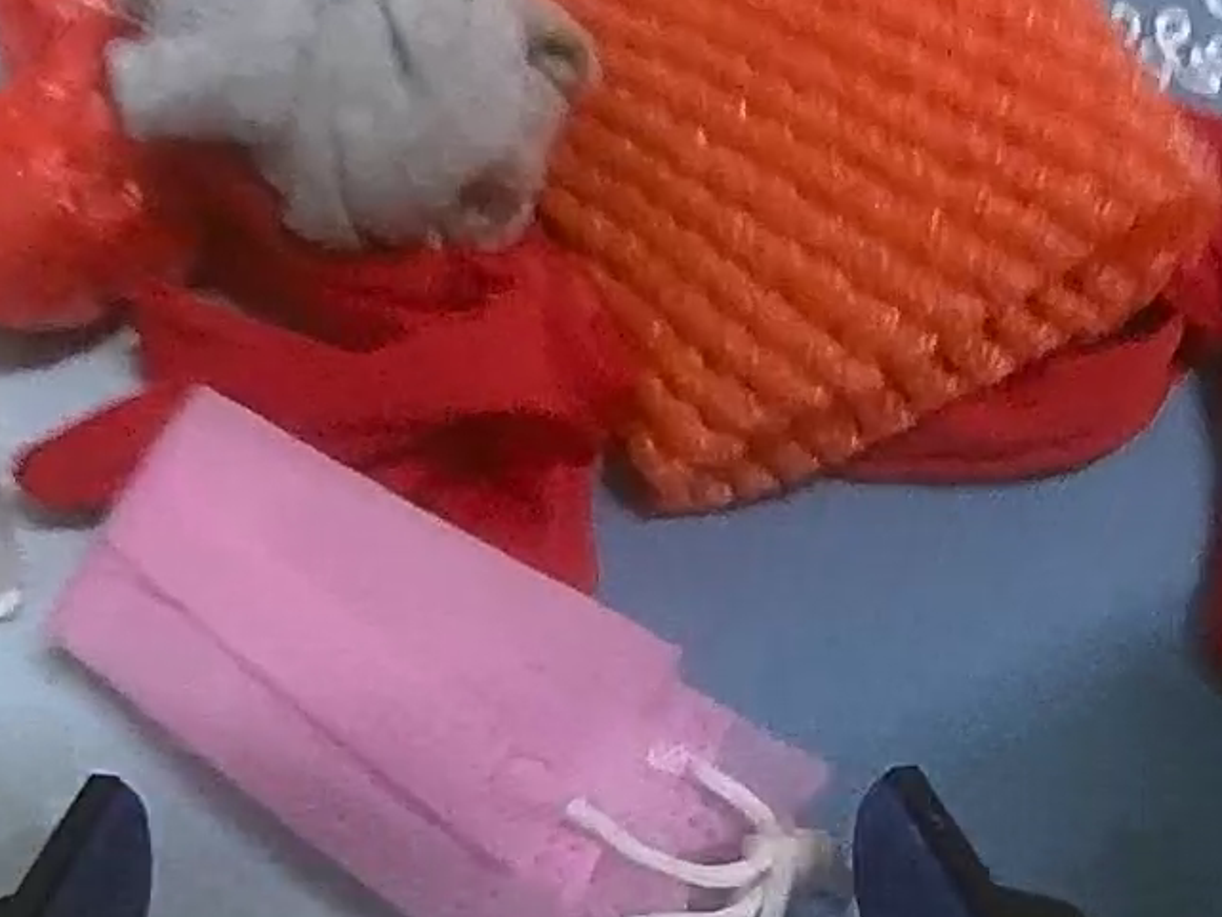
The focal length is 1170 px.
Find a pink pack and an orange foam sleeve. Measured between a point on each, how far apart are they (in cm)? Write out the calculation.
Pink pack: at (370, 687), depth ~ 13.0 cm
Orange foam sleeve: at (805, 92), depth ~ 15.5 cm
Offset across the image ~ 9.7 cm
Depth offset = 15.5 - 13.0 = 2.5 cm
Distance = sqrt(offset across the image**2 + depth offset**2) = sqrt(9.7**2 + 2.5**2) = 10.0 cm
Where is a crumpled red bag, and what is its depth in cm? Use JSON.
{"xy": [37, 168], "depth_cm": 15.9}
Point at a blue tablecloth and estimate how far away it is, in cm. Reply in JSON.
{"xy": [883, 706], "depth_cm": 15.2}
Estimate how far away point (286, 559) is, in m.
0.137
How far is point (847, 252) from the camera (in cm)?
14.7
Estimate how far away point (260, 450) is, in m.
0.144
